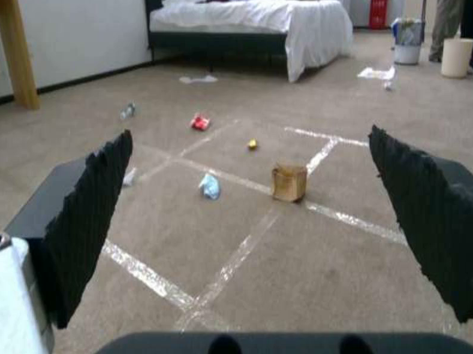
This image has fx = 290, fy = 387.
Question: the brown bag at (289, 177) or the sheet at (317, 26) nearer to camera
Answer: brown bag

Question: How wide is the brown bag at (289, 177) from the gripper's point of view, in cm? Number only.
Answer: 13

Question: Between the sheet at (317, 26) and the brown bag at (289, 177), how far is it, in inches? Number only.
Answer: 83

